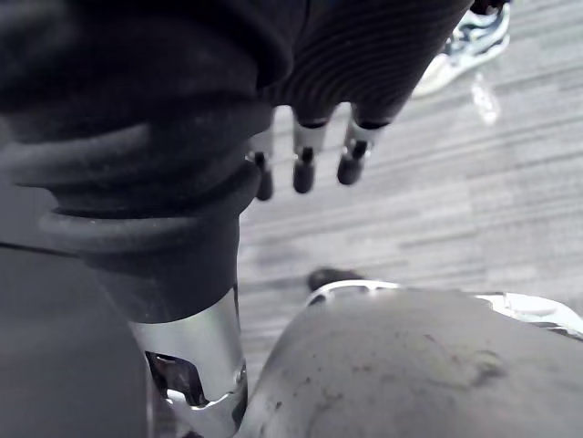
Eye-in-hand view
Question: Find the distance between point (487,381) and the camera. Reply in plain English.
Answer: Close to 5.8 cm.

Question: At what distance from the camera does point (466,347) appear? Reply in plain English.
Answer: Estimated at 7.1 cm.

Question: Pick the farther one: point (532,393) or point (309,255). Reply in plain English.
Answer: Point (309,255) sits farther back.

Question: distance camera point (477,26)
Reply in plain English.
Answer: Roughly 47.4 cm from the viewpoint.

Question: Work out how far point (473,15) is from the camera's viewpoint. Reply in plain English.
Answer: The camera is 46.1 cm from point (473,15).

